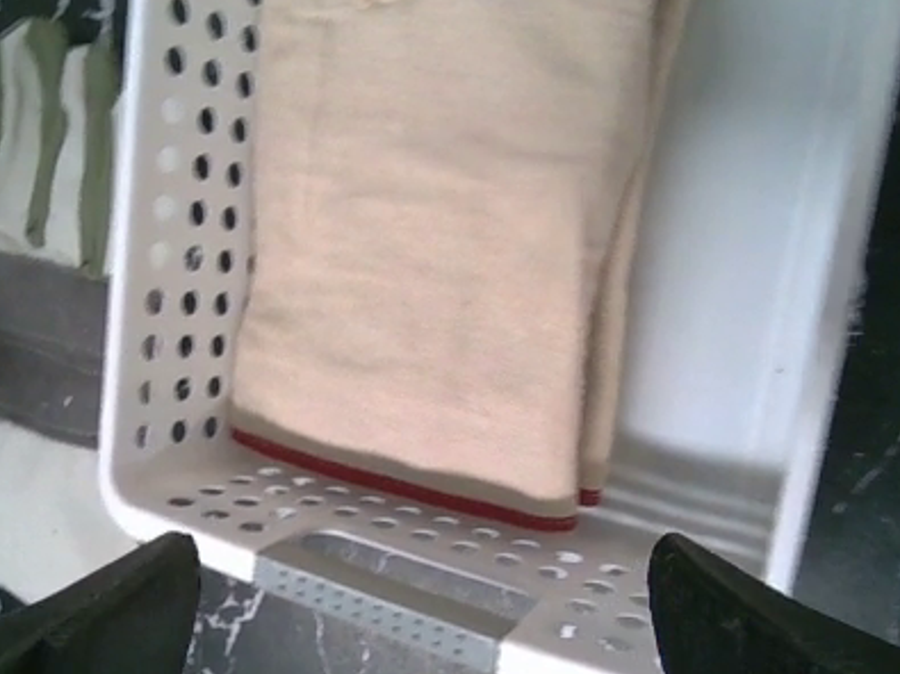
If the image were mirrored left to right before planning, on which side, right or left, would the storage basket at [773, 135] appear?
left
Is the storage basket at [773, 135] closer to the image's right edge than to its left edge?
yes
